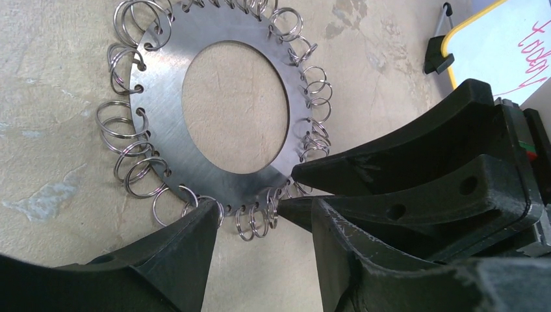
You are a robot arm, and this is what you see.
Aligning the TCP with the whiteboard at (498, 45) requires a shift to the right.
Counting only the direction the gripper points, the whiteboard is ahead of the jaw tips by three hundred seven millimetres.
